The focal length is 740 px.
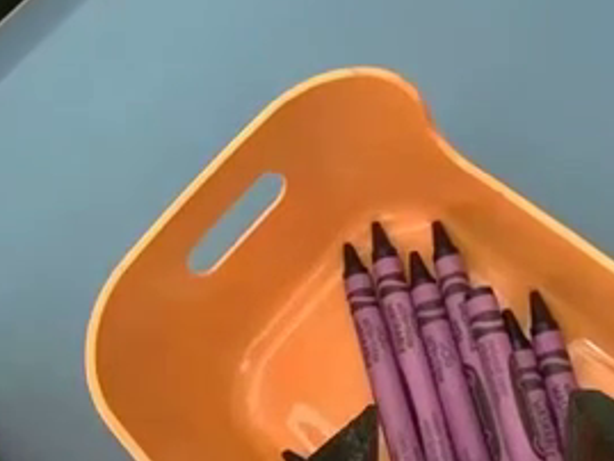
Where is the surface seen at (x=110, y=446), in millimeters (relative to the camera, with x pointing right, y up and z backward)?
(-60, -67, -231)

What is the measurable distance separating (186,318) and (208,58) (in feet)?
0.379

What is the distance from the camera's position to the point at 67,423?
24.0 centimetres

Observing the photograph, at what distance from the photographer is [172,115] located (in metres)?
0.277

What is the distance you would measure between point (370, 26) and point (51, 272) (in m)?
0.140

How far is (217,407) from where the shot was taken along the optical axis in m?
0.210

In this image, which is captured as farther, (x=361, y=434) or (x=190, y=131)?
(x=190, y=131)

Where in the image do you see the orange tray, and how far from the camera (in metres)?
(188, 327), 0.206 metres

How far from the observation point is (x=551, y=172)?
219 millimetres

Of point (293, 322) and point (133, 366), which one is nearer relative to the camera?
point (133, 366)

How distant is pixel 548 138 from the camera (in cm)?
22.4

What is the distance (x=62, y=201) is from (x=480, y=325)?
0.162 metres

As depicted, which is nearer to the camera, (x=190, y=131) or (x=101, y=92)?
(x=190, y=131)

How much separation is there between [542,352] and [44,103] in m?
0.212

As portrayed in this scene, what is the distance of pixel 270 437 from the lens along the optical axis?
0.693 ft

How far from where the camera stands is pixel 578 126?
0.729 feet

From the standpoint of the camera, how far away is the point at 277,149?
198 mm

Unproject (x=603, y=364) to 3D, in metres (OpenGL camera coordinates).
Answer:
(0.080, -0.036, -0.189)
